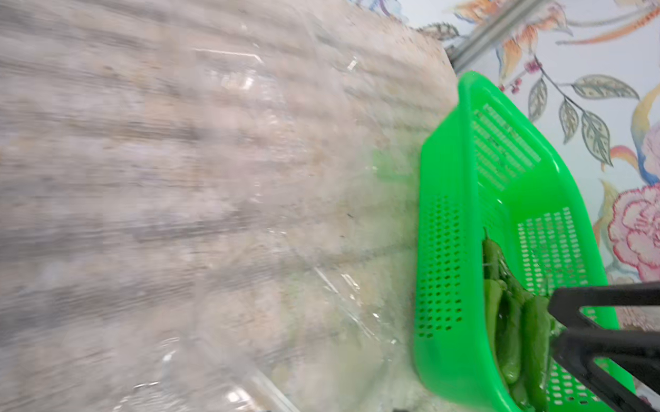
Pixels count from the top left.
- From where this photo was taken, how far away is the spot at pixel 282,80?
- ~37.1 centimetres.
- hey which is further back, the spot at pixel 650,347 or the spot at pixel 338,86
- The spot at pixel 338,86.
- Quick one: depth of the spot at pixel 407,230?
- ~39.6 centimetres.
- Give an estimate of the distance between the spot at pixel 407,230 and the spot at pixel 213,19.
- ~27.7 centimetres.
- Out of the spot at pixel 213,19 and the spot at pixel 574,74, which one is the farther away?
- The spot at pixel 574,74.
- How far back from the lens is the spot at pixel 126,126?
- ~25.3 centimetres.
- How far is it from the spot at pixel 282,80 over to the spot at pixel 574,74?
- ~51.0 centimetres.
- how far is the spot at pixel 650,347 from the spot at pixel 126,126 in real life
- ~30.8 centimetres.
